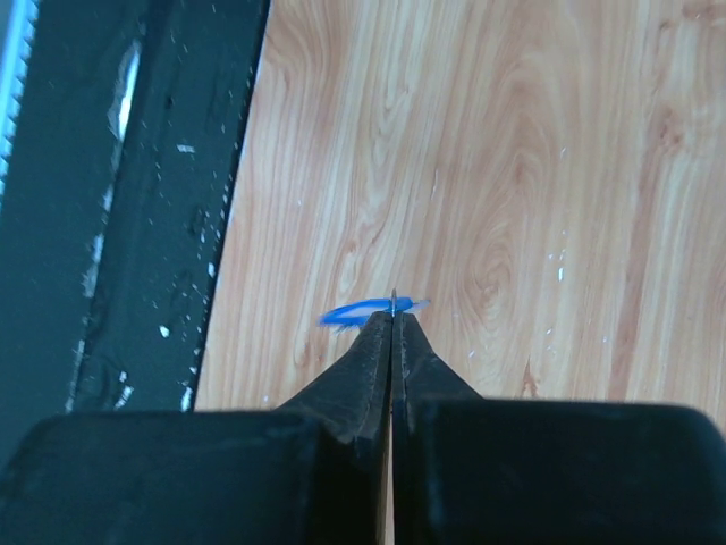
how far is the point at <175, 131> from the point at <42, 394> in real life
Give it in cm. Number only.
16.4
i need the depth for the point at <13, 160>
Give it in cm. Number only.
27.6
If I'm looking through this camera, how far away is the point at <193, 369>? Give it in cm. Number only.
29.0
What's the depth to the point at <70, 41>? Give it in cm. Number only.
27.8
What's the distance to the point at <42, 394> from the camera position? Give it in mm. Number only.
279
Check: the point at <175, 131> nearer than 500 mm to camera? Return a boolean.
True
